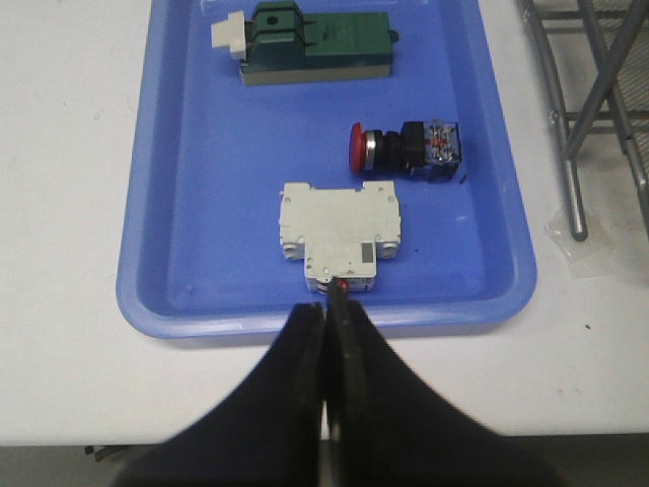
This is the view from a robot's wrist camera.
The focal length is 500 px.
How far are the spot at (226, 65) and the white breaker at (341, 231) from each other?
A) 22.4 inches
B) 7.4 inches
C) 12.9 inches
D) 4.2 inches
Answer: B
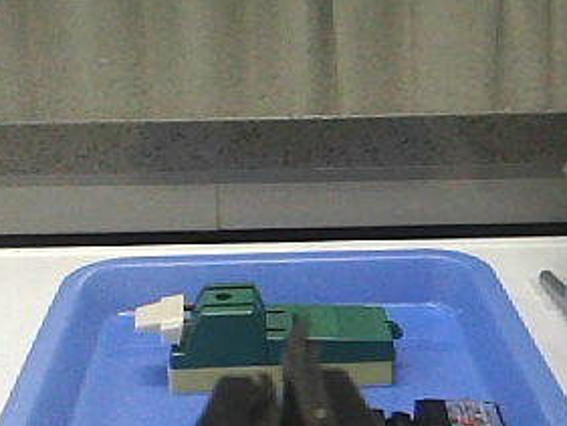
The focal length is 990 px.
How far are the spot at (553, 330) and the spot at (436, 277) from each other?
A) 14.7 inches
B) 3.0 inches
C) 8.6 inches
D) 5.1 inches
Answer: B
